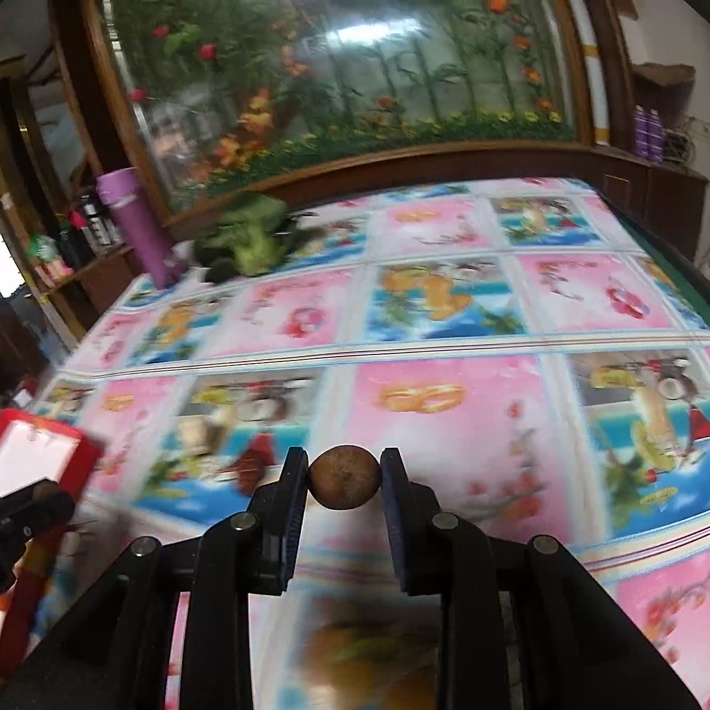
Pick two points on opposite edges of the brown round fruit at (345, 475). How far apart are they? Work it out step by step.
Physical span ≈ 2.3 cm
Opposite edges: (345, 444), (345, 509)
Span in the image = 509 - 444 = 65 px
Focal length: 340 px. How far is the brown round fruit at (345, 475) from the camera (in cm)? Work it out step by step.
Depth = focal length * physical span / span in the image = 340 * 2.3 / 65 = 12.0 cm
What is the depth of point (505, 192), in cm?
38.0
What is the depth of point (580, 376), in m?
0.174
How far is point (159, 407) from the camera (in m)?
0.258
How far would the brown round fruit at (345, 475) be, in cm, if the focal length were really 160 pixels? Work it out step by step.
Depth = focal length * physical span / span in the image = 160 * 2.3 / 65 = 5.7 cm
